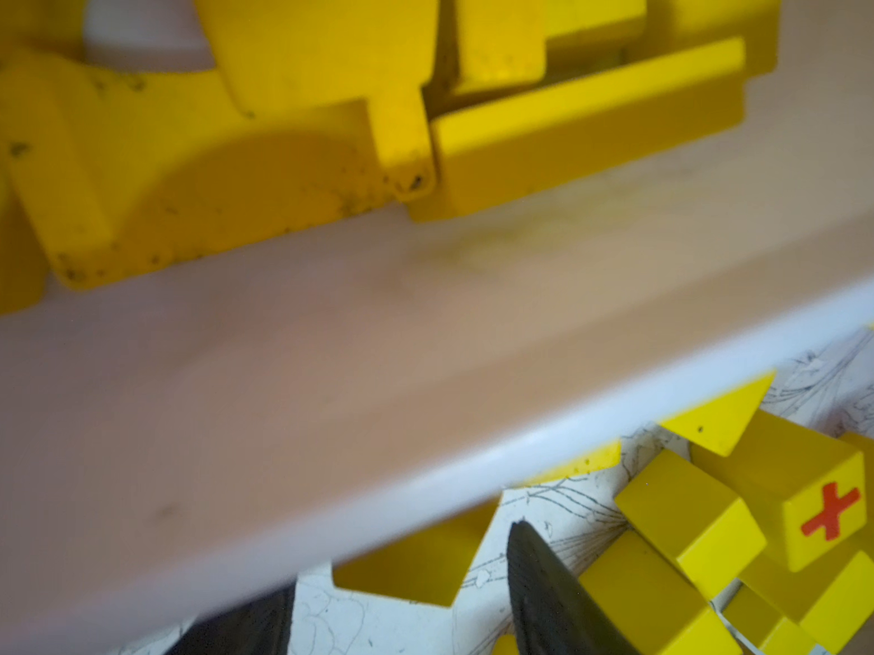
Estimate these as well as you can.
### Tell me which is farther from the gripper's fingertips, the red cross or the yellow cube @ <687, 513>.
The red cross

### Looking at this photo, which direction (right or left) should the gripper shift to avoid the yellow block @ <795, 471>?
Left

